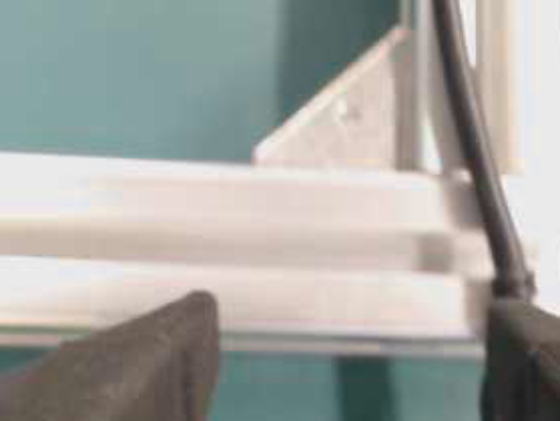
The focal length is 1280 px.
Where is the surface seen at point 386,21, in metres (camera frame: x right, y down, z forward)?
(0.022, -0.040, 0.268)

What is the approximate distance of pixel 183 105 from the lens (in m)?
0.260

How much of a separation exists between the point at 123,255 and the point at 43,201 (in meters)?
0.017

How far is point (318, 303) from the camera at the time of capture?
8.82 inches

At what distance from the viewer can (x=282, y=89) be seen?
26.3 cm

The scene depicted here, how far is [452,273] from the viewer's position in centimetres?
22.8

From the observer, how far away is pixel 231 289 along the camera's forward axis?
22.4 centimetres

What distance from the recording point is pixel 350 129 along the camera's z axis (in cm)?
23.8

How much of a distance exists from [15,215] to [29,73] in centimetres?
4.4

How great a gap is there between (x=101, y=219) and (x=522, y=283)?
7.5 centimetres

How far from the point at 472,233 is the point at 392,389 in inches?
1.57

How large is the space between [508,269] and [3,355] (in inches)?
3.84

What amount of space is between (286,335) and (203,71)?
0.207 ft

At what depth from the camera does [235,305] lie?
0.732 feet

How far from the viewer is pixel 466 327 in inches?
8.77

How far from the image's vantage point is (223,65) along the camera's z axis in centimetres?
26.3

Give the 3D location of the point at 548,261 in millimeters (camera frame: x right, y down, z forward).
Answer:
(49, 9, 229)

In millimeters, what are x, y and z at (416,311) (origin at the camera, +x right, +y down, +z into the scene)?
(24, 18, 224)
